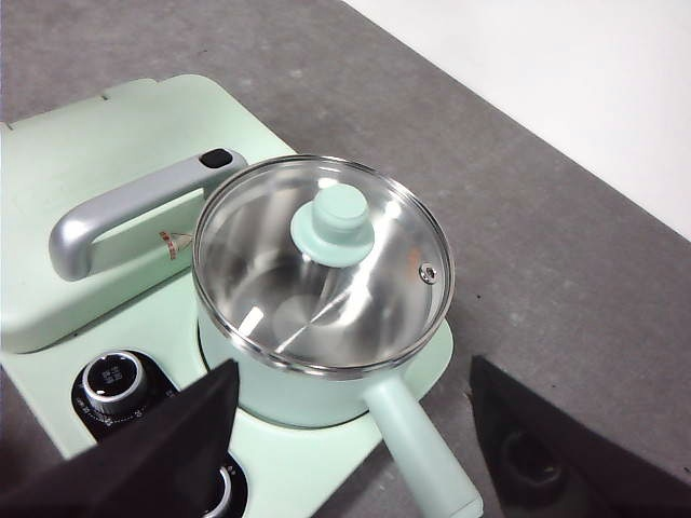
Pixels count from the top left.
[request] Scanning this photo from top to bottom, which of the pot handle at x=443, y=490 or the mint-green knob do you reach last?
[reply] the pot handle
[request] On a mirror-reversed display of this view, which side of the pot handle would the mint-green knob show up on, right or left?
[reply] right
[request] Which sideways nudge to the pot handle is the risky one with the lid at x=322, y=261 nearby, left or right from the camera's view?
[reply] left
